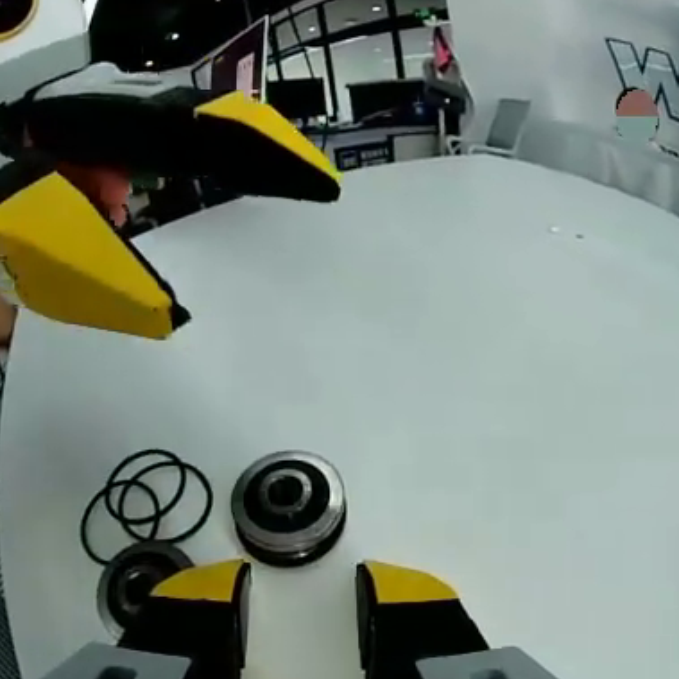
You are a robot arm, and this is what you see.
Input: Across, is the small round silver metal wheel at (287, 500) bigger than 6 centimeters?
A: No
B: Yes
Output: A
Input: What's the camera depth reading for the small round silver metal wheel at (287, 500)?
A: 13.2 centimeters
B: 6.8 centimeters
Output: A
